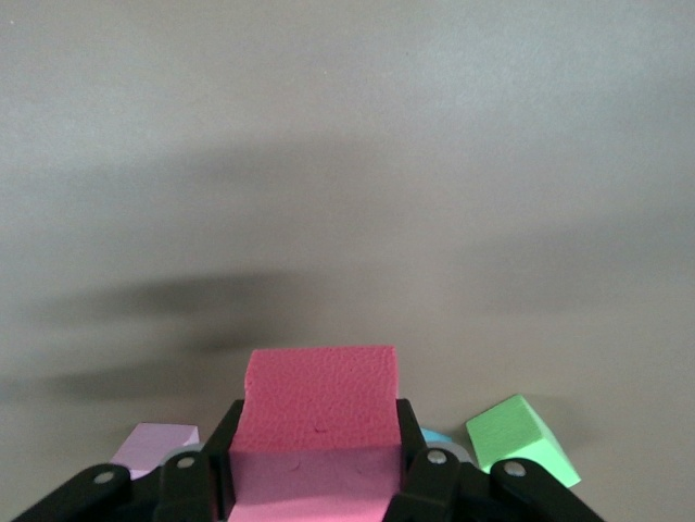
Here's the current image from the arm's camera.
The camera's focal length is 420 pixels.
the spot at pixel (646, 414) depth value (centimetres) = 39
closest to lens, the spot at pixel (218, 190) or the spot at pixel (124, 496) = spot at pixel (124, 496)
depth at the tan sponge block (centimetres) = not in this picture
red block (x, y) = (320, 419)
